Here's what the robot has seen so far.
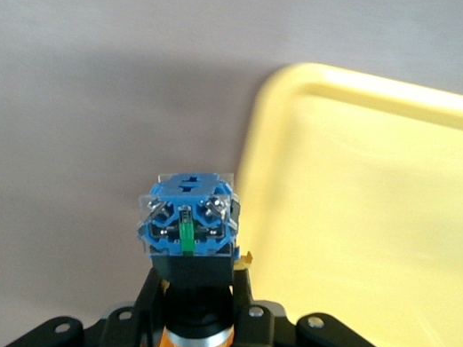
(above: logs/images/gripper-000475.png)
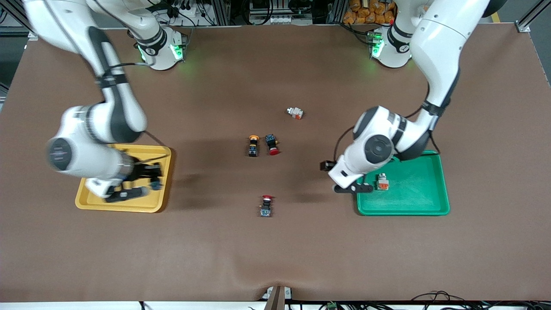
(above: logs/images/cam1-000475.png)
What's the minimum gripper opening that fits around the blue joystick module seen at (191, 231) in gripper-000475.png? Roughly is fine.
~4 cm
